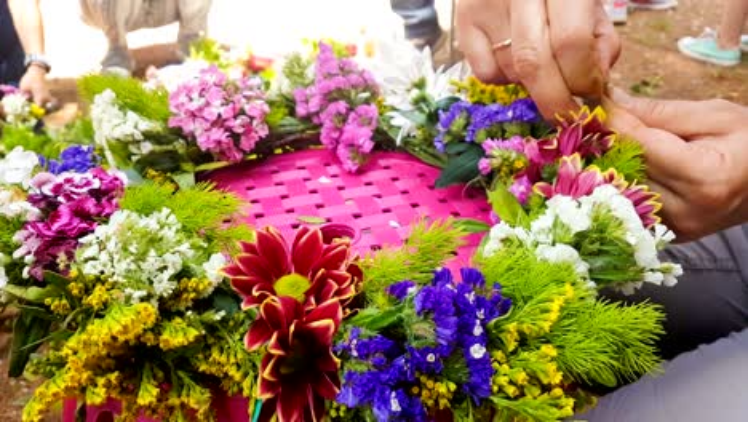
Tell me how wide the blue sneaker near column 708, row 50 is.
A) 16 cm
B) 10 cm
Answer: B)
